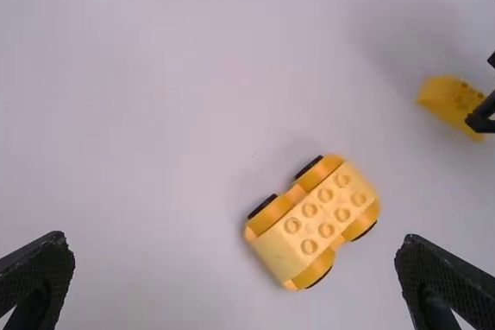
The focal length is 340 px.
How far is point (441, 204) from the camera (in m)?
0.27
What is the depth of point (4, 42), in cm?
27.2
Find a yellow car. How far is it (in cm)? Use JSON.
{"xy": [315, 218], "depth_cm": 21.5}
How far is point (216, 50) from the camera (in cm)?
29.8
